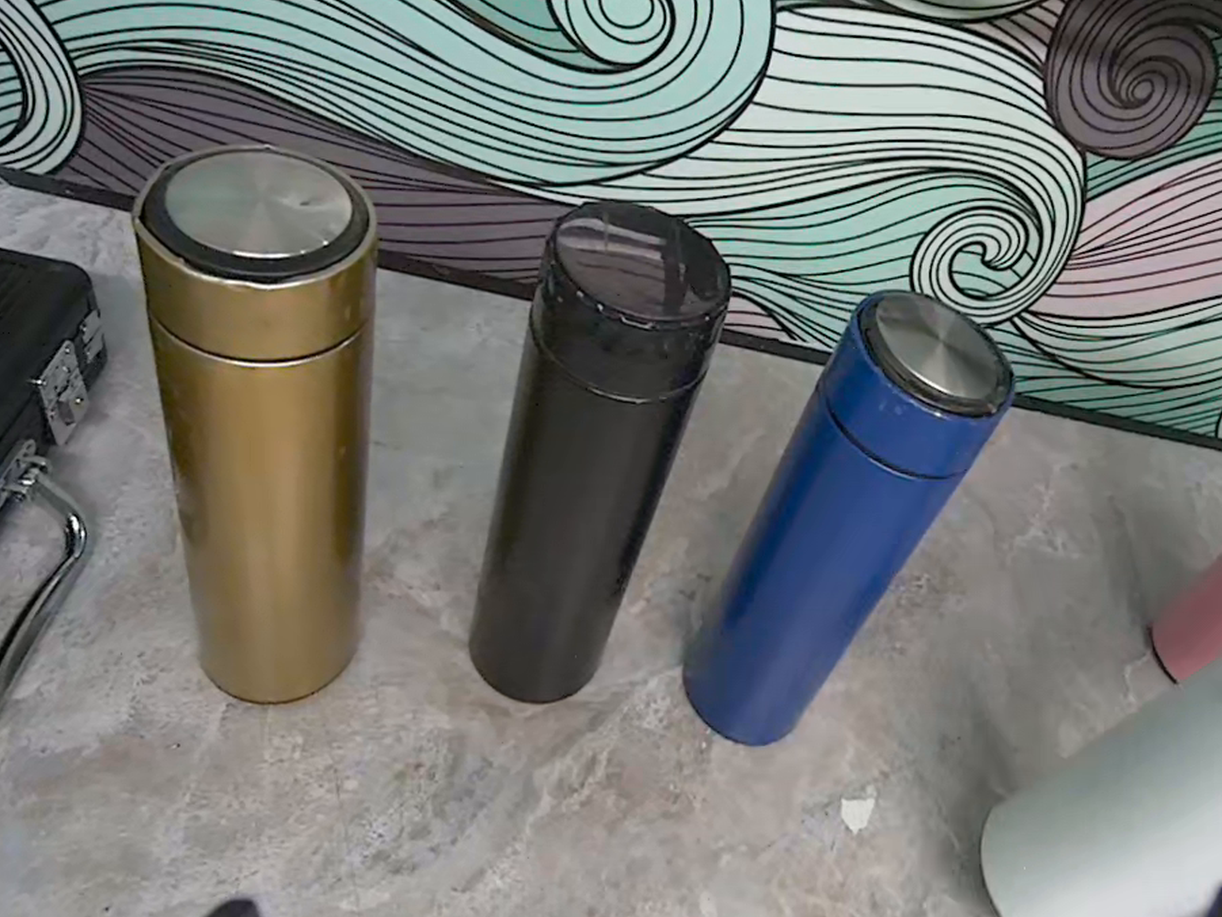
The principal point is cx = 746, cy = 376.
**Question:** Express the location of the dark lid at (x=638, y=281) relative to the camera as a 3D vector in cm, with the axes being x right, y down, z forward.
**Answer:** (-3.1, -3.7, 29.4)

